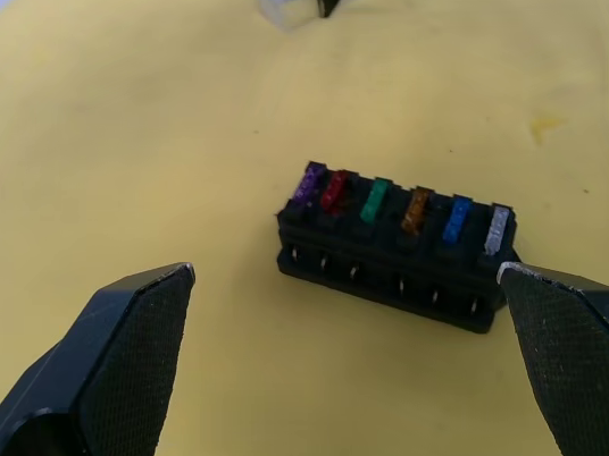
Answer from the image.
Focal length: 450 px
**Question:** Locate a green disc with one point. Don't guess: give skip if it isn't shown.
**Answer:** skip

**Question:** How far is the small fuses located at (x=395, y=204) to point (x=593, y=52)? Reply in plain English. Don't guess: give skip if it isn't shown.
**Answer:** It comes to 7.3 inches.

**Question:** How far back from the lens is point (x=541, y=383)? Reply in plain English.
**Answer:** I'd estimate 3.3 inches.

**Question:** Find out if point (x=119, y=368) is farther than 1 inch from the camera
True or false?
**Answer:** true

